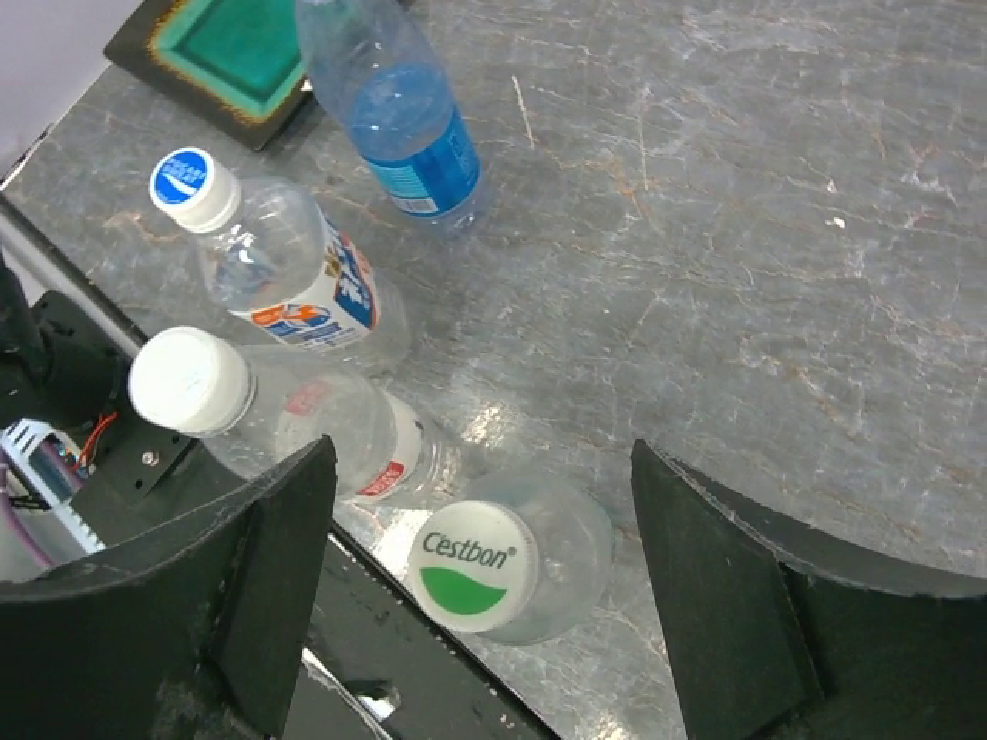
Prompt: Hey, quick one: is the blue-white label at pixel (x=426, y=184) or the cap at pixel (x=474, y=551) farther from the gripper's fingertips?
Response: The blue-white label.

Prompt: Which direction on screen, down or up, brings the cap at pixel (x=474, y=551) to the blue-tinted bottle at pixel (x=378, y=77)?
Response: Up.

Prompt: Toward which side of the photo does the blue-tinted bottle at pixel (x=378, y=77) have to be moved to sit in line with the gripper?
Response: Right.

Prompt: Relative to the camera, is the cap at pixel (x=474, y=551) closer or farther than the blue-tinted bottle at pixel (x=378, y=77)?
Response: Closer.

